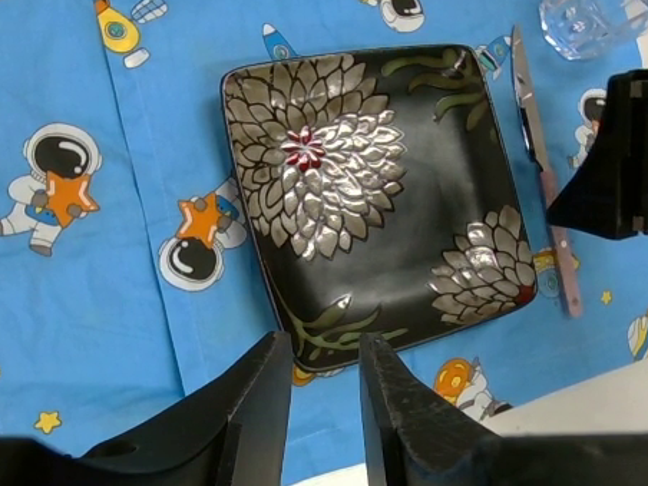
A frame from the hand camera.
[request] Teleop check — nudging the hand 0.12 m forward, would it still be short of the cloth seen at 63,55?
[reply] Yep
[request] How much further along its pointing direction must the tool tip go to reach the level of the plate seen at 379,195 in meters?
[reply] About 0.203 m
[request] How far does the camera sit from the pink handle seen at 548,179 in meters?
[reply] About 0.436 m
[request] Are the gripper fingertips closer than 0.26 m to the pink-handled knife seen at 532,124?
[reply] Nope
